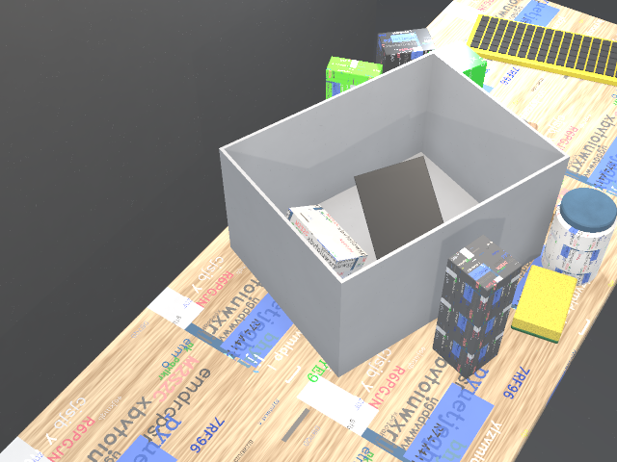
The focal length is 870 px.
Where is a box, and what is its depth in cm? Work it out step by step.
Location: (475, 305)
Opposite edges: (442, 297), (507, 315)
Apparent size = √((507 - 442)² + (315 - 297)²) = 67 px
Real size ≈ 9.3 cm
Distance from the camera = focal length × real size / apparent size = 870 × 9.3 / 67 = 120.8 cm
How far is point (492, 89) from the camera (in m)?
1.671
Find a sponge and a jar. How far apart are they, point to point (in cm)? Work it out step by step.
Sponge: pixel (544, 304), depth ≈ 129.0 cm
Jar: pixel (580, 234), depth ≈ 126.2 cm
Offset across the image ≈ 11.4 cm
Depth offset = 129.0 - 126.2 = 2.8 cm
Distance = √(offset across the image² + depth offset²) = √(11.4² + 2.8²) = 11.7 cm
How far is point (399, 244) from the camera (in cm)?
127.6
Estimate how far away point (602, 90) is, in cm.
166.4
